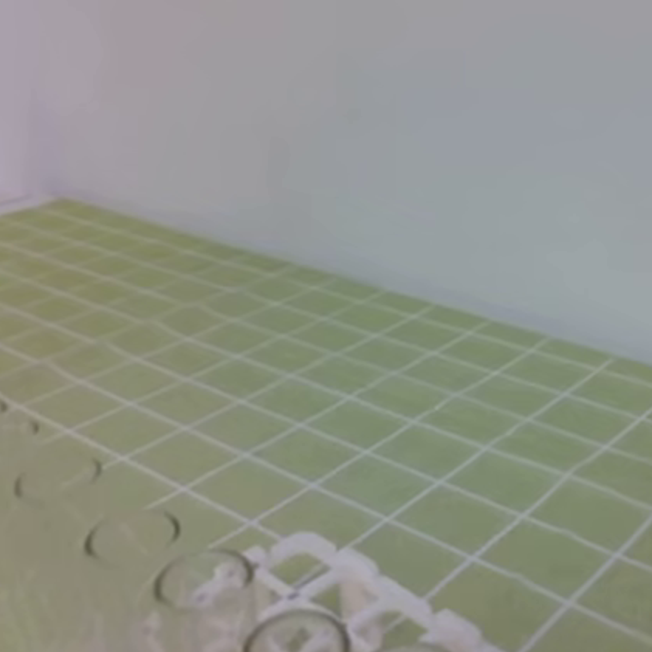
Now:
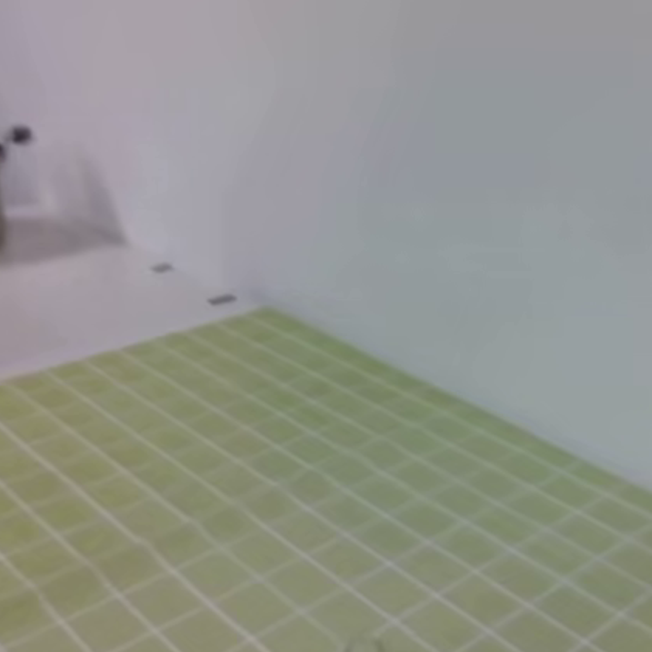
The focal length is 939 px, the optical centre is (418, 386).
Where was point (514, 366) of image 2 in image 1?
[347, 205]
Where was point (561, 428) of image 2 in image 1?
[409, 272]
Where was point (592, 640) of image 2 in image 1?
[447, 478]
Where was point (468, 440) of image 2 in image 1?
[298, 298]
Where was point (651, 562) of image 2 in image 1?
[520, 392]
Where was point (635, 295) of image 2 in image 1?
[472, 75]
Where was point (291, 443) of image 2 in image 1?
[72, 320]
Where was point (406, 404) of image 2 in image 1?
[224, 272]
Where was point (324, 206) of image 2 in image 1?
[105, 54]
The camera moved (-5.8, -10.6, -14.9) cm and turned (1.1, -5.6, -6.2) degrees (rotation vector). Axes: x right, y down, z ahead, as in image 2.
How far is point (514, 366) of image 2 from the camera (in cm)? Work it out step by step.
In image 1: (347, 205)
Lens distortion: small
Without the rotation = (347, 205) rotated by (-1.1, 5.6, 6.2) degrees = (458, 222)
Parallax in y = 222 - 366 = -144 px
Pixels from centre = 222 - 386 = -164 px
Depth = (focal length × move down - pixels from centre × move ahead) / parallax = (939 × (-10.6) - (-164) × (-14.9)) / (-144) = (-9953.4 - 2443.6) / (-144) = -12397 / (-144) = 86.1 cm
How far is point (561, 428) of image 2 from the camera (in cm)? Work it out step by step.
In image 1: (409, 272)
Lens distortion: small
Without the rotation = (409, 272) rotated by (-1.1, 5.6, 6.2) degrees = (512, 294)
Parallax in y = 294 - 428 = -134 px
Pixels from centre = 294 - 386 = -92 px
Depth = (focal length × move down - pixels from centre × move ahead) / parallax = (939 × (-10.6) - (-92) × (-14.9)) / (-134) = (-9953.4 - 1370.8) / (-134) = -11324.2 / (-134) = 84.5 cm
